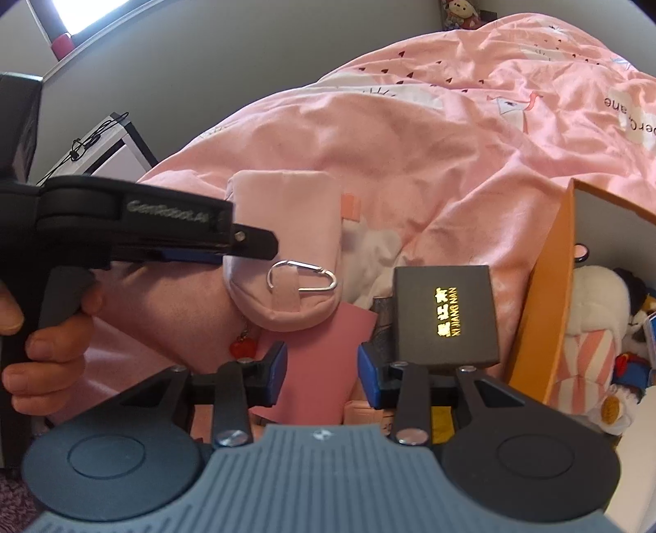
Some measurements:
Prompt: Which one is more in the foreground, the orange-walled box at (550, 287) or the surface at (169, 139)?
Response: the orange-walled box at (550, 287)

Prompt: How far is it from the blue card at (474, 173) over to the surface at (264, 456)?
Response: no blue card in view

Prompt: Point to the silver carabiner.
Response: (301, 276)

